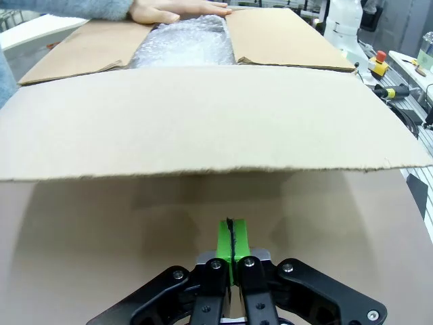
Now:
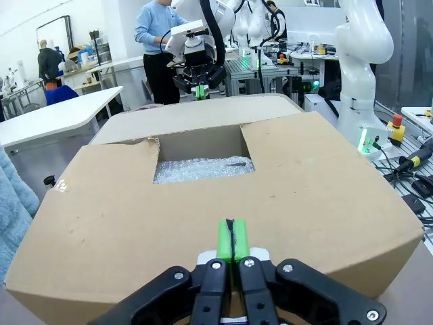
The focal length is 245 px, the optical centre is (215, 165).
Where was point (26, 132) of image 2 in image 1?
[25, 35]
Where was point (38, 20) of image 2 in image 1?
out of view
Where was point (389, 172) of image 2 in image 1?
hidden
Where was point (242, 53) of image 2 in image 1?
out of view
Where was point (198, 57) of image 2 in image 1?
out of view
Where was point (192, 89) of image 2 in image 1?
out of view
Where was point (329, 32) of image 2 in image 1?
out of view
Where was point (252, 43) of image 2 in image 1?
out of view
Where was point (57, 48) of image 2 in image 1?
out of view
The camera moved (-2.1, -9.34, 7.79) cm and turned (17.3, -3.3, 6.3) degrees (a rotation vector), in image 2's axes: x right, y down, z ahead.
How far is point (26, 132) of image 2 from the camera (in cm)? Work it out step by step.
Same point in image 1: (25, 35)
Lens distortion: too large to triangulate
Depth ≈ 87.8 cm
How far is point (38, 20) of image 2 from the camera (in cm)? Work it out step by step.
Same point in image 1: out of view, so can't triangulate
Depth ≈ 355.5 cm
